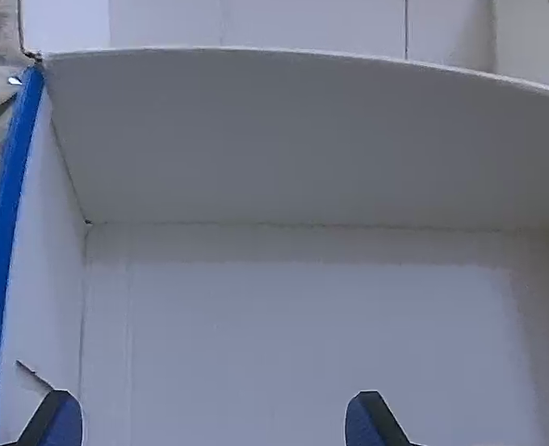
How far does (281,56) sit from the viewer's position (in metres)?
0.18

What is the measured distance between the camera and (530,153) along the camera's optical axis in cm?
24.3

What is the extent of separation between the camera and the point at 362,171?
24.9cm

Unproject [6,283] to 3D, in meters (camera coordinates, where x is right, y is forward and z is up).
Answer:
(-0.080, 0.132, -0.017)

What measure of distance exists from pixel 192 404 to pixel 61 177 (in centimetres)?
12.6

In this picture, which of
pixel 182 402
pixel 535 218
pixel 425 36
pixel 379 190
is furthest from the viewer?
pixel 425 36

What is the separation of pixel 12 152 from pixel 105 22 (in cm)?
24.9

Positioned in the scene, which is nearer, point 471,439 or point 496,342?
point 471,439

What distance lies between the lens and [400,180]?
0.848 ft

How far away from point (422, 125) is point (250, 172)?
0.283 feet

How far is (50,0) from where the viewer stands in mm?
197

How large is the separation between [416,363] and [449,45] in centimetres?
29.8

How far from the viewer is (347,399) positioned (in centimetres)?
24.1

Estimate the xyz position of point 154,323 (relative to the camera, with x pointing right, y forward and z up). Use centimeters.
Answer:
(-6.2, 24.8, -5.2)

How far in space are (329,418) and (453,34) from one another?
13.89 inches

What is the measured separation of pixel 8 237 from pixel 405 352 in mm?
207

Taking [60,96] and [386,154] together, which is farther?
[386,154]

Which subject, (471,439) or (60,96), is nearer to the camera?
(60,96)

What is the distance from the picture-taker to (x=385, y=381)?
0.25 meters

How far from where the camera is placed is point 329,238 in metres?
0.29

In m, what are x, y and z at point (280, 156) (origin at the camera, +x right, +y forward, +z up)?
(0.003, 0.235, 0.032)

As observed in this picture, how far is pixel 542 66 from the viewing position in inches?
13.97

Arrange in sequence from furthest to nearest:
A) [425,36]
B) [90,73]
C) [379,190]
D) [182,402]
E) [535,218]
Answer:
[425,36] → [535,218] → [379,190] → [182,402] → [90,73]
